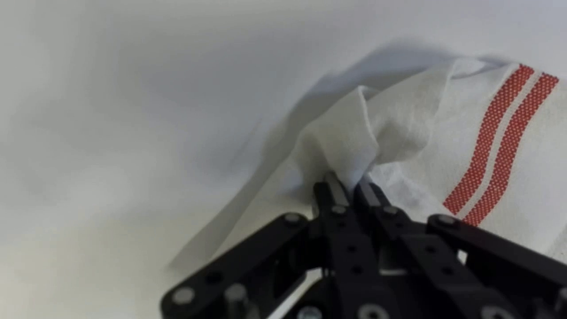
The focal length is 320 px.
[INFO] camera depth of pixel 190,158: 17 cm
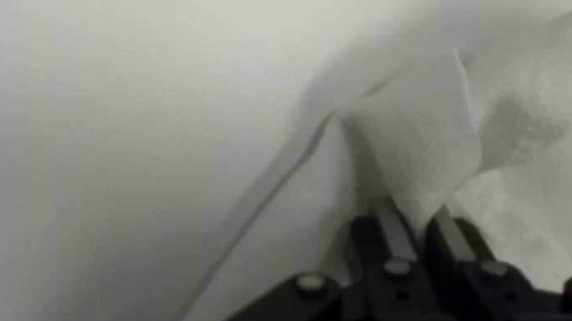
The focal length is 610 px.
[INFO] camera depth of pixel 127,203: 17 cm
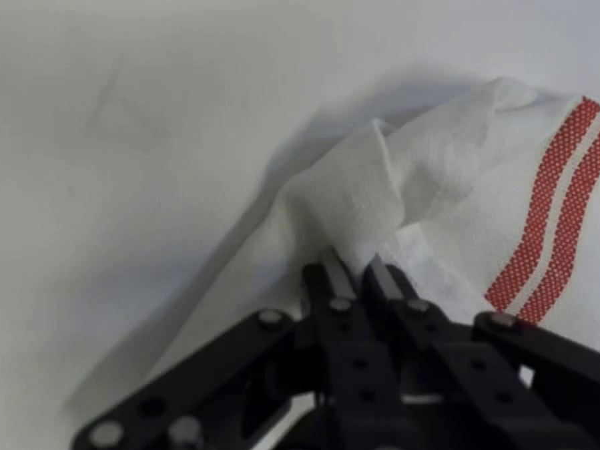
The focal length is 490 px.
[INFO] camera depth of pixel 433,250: 18 cm
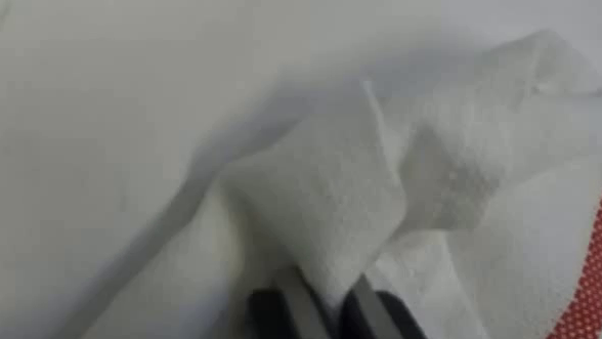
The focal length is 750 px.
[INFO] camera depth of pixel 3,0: 16 cm
